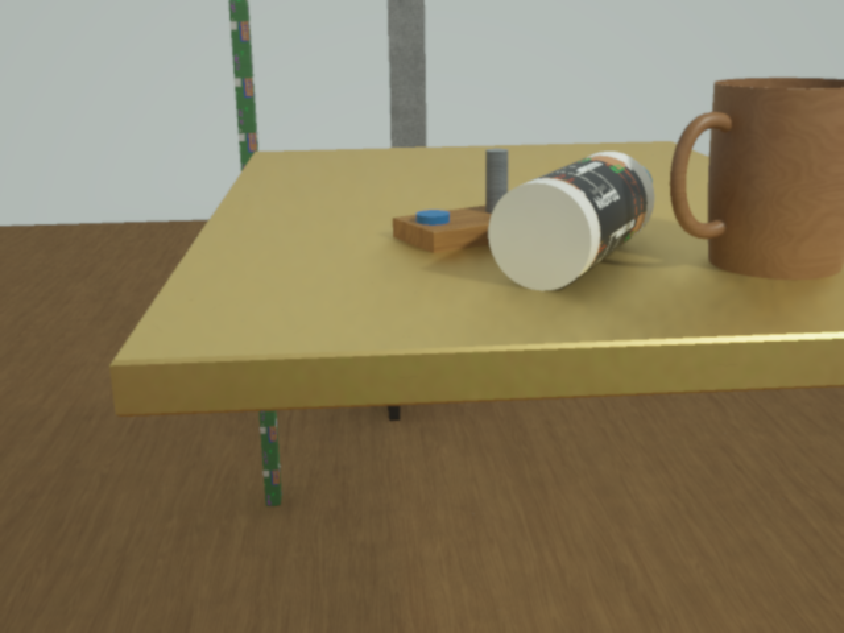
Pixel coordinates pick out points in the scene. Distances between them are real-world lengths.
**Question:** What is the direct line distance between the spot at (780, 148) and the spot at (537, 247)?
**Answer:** about 15.2 cm

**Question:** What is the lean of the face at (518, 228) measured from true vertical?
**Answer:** about 0°

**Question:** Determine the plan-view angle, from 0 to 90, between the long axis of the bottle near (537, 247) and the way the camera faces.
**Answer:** about 28°

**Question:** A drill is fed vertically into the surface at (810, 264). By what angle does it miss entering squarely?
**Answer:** about 84°

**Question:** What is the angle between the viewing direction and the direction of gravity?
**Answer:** about 72°

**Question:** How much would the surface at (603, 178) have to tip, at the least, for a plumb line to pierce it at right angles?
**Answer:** about 35°

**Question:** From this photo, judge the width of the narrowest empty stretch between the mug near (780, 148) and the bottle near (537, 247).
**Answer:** about 2.9 cm

